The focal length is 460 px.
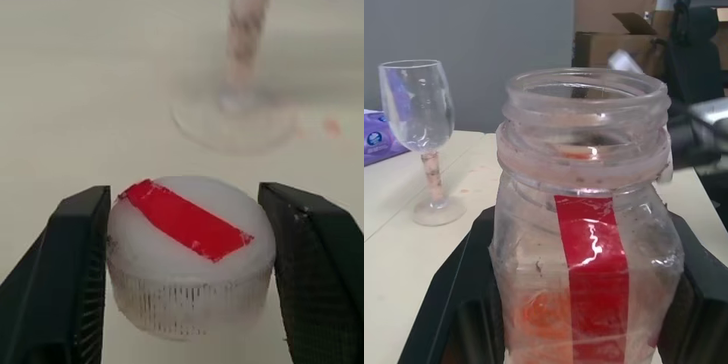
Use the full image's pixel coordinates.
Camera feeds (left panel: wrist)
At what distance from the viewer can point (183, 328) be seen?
85 mm

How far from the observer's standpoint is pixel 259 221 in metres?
0.089

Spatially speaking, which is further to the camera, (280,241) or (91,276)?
(280,241)

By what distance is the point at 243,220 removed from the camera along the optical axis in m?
0.088

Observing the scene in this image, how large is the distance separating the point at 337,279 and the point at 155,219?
0.113 ft

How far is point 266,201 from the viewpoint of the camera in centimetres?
9.7

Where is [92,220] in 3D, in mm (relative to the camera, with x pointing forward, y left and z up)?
(77, 15, -7)

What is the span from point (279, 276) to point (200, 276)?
2.0 cm

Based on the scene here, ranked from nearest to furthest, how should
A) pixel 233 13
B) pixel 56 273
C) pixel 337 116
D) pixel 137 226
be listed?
1. pixel 56 273
2. pixel 137 226
3. pixel 233 13
4. pixel 337 116

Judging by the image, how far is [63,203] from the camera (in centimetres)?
8.6

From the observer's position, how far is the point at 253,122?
25.4cm

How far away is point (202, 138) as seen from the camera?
0.804 feet

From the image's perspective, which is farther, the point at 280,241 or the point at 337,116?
the point at 337,116

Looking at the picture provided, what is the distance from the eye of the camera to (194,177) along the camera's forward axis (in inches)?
3.87

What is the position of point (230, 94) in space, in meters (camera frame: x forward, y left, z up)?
(0.247, -0.026, 0.047)

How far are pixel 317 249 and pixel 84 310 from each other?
3.7 centimetres
